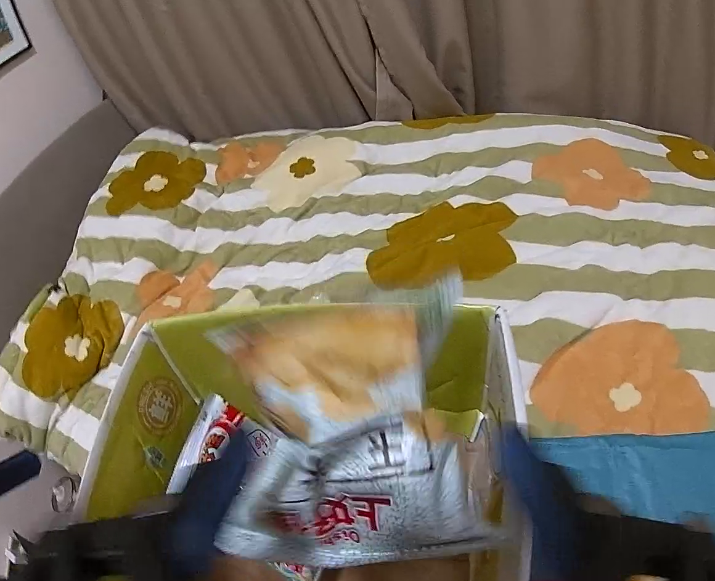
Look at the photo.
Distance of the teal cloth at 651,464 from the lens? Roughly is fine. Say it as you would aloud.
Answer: Eight inches.
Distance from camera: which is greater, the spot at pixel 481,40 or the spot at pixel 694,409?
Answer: The spot at pixel 481,40.
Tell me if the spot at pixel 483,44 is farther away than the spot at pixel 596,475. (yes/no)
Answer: Yes.
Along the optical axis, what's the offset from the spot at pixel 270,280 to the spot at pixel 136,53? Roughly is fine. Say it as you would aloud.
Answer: Ten inches.
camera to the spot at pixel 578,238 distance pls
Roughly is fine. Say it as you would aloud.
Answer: Twenty-three inches.
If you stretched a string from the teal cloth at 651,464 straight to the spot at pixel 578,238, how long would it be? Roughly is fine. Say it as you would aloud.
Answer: Nineteen inches.
